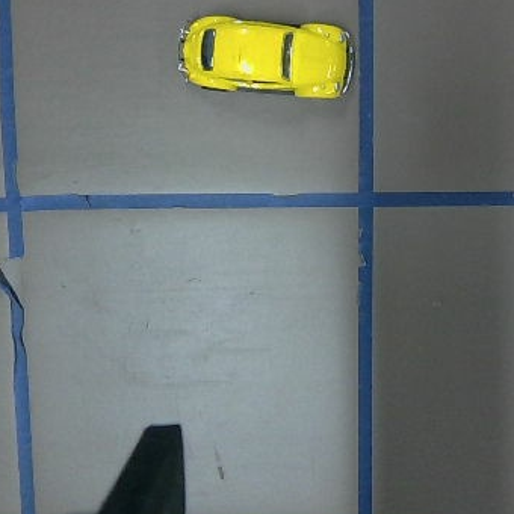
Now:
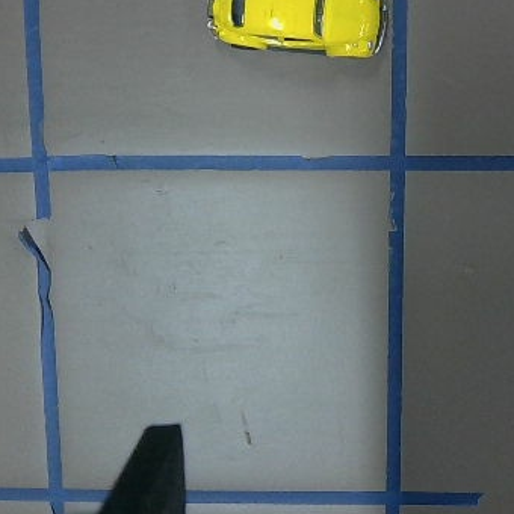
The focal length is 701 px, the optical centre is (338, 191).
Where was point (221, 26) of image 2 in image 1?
[191, 69]
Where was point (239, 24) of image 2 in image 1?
[209, 68]
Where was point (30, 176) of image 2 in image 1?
[4, 215]
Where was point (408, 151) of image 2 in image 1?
[376, 188]
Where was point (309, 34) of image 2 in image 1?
[277, 76]
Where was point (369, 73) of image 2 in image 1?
[337, 112]
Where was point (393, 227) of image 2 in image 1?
[363, 262]
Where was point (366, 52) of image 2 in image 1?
[333, 93]
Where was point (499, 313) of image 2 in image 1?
[467, 346]
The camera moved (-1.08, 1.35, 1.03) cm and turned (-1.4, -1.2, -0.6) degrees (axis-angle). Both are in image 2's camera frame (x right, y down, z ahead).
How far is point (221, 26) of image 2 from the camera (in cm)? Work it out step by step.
Match in image 1: (191, 69)
Lens distortion: small
Without the rotation = (191, 69) rotated by (1.4, 1.2, 0.6) degrees = (207, 50)
Parallax in y = 50 - 26 = 24 px
Pixels from centre = 50 - 191 = -141 px
Depth = (focal length * move down - pixels from centre * move ahead) / parallax = (701 * 1.35 - (-141) * 1.03) / 24 = (946.35 - (-145.23)) / 24 = 1091.58 / 24 = 45.5 cm
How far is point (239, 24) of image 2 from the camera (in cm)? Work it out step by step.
Match in image 1: (209, 68)
Lens distortion: small
Without the rotation = (209, 68) rotated by (1.4, 1.2, 0.6) degrees = (225, 49)
Parallax in y = 49 - 24 = 25 px
Pixels from centre = 49 - 191 = -142 px
Depth = (focal length * move down - pixels from centre * move ahead) / parallax = (701 * 1.35 - (-142) * 1.03) / 25 = (946.35 - (-146.26)) / 25 = 1092.61 / 25 = 43.7 cm
